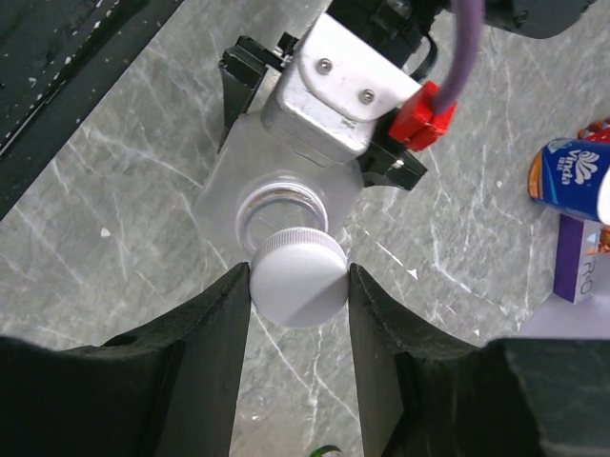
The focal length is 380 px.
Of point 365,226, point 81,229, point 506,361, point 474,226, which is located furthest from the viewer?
point 474,226

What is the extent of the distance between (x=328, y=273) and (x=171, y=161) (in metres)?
0.276

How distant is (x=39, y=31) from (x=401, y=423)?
38.0cm

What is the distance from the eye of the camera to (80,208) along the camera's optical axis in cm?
34.9

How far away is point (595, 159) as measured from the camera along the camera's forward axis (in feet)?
1.543

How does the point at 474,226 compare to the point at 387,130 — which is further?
the point at 474,226

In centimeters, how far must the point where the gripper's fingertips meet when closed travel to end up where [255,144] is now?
6.7

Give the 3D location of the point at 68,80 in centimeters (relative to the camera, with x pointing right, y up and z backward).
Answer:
(-20.9, 12.5, -31.8)

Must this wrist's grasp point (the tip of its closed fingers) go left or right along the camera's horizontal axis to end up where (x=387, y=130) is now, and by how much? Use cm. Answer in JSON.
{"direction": "right", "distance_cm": 3.6}

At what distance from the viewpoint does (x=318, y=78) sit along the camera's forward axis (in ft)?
0.451

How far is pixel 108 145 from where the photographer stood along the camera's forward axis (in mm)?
340

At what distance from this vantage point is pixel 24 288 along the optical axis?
1.158 feet

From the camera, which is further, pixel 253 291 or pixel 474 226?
pixel 474 226

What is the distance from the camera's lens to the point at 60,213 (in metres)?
0.344

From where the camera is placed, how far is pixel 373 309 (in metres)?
0.095

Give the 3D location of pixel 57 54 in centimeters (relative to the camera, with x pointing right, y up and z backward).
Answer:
(-21.0, 14.2, -30.6)

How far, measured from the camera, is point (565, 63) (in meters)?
0.505

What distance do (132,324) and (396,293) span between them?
33.7cm

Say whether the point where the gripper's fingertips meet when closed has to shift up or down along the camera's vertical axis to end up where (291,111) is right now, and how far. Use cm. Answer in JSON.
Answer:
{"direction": "up", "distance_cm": 6.0}

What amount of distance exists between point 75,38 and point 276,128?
10.52 inches

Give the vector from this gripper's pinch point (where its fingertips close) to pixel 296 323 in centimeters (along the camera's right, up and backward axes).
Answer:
(-0.1, -2.1, -0.4)

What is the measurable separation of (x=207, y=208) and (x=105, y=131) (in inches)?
8.00

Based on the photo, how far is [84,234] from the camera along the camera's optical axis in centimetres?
35.7

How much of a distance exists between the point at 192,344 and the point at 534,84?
22.44 inches

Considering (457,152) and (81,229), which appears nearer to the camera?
(81,229)

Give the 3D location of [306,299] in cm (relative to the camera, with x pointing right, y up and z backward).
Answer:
(-0.2, -2.9, -14.8)

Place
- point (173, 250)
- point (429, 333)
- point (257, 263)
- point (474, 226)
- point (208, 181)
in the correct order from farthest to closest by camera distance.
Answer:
point (474, 226)
point (173, 250)
point (208, 181)
point (257, 263)
point (429, 333)
